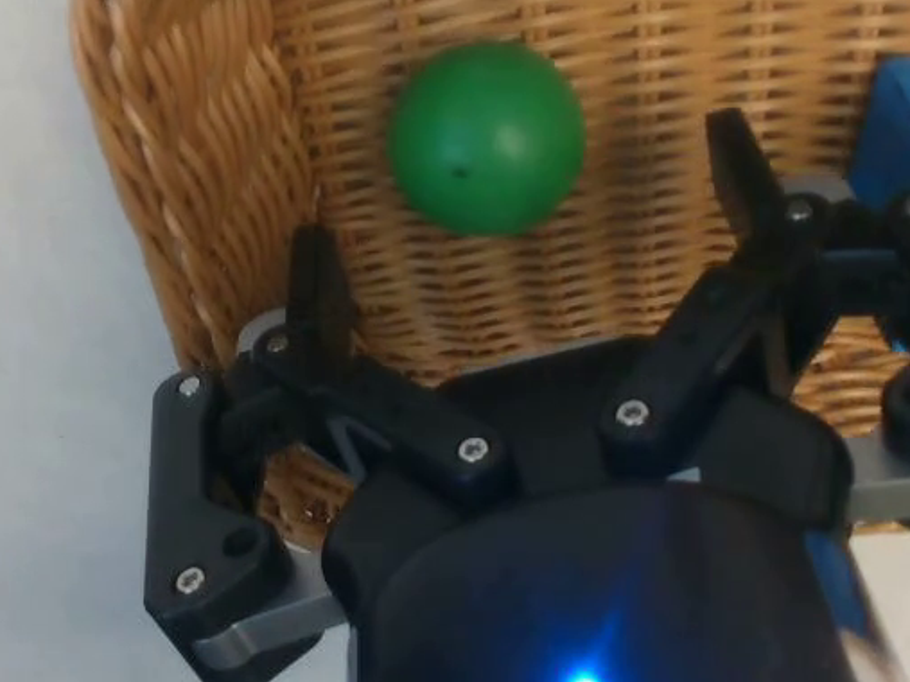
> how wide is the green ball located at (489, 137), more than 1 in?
yes
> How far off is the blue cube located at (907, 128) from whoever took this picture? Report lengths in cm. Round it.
24 cm
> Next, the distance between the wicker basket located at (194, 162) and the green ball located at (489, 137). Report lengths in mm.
65 mm
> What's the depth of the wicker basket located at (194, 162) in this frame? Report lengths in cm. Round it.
24 cm
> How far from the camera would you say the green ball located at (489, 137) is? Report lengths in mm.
242 mm
